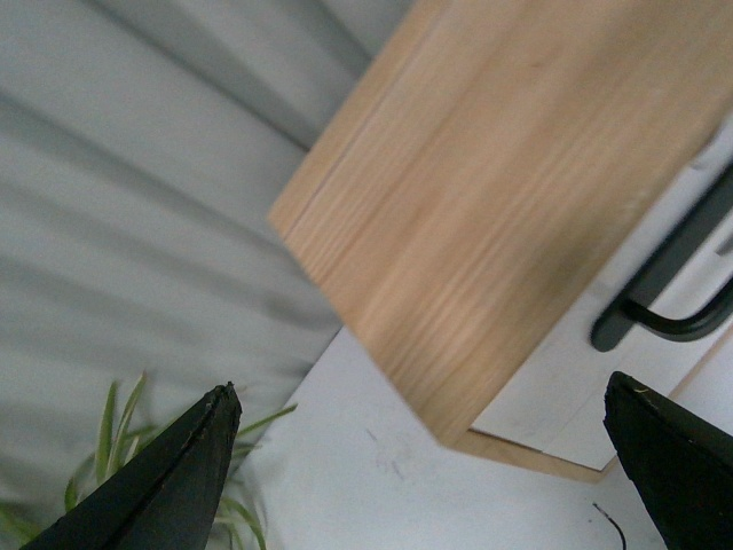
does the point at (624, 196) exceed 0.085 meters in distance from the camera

Yes.

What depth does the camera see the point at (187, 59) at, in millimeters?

The point at (187, 59) sits about 349 millimeters away.

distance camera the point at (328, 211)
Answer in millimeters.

Maybe 323 millimeters.

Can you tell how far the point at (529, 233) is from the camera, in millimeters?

I'd estimate 202 millimeters.

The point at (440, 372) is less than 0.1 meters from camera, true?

No.

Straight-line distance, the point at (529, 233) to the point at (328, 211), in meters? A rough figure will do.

About 0.16 meters apart.

